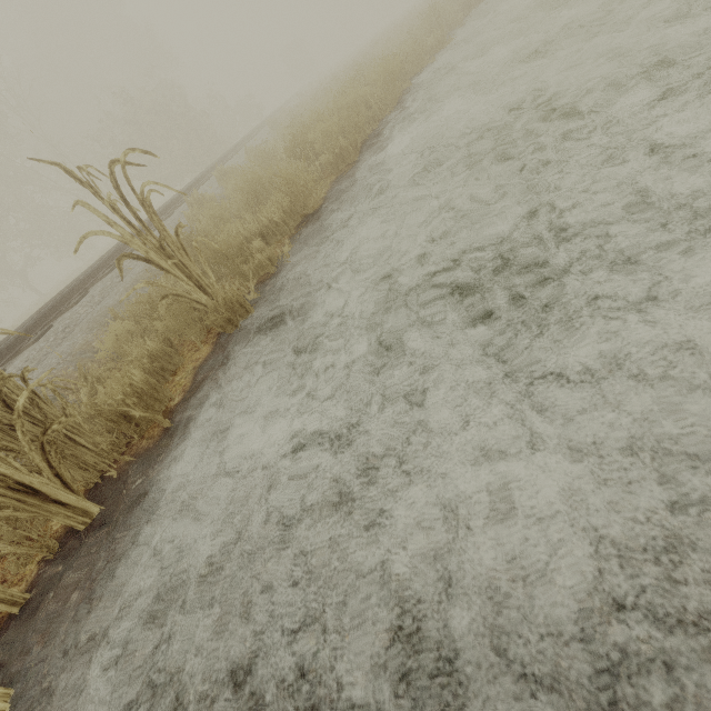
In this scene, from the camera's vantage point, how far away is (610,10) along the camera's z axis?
438 cm

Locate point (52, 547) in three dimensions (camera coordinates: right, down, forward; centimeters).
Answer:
(-204, 129, 240)

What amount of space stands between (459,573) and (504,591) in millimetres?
147

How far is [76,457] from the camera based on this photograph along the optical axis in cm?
272

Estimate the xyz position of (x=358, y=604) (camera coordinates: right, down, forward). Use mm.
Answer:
(10, 909, 1296)

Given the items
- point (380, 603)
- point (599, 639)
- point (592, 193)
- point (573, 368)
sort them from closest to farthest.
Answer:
1. point (599, 639)
2. point (380, 603)
3. point (573, 368)
4. point (592, 193)

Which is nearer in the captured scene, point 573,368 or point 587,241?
point 573,368

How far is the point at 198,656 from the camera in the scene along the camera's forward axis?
147 cm

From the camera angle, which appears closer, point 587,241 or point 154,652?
point 154,652

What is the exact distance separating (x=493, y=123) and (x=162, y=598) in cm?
487

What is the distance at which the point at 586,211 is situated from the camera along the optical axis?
2121mm

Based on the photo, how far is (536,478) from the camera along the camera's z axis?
129 cm

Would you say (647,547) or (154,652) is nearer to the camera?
(647,547)

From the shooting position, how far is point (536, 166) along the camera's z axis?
2770mm

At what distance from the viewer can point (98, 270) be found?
7102 mm

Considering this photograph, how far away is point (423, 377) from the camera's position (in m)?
1.88

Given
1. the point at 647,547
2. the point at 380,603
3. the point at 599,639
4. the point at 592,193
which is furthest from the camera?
the point at 592,193

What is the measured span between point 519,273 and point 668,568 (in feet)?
4.96

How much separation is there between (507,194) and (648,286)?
1.47 metres

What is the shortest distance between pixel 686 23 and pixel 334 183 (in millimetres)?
3874

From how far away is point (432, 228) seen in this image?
295cm

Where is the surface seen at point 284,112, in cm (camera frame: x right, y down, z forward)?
(-346, -1192, 1745)
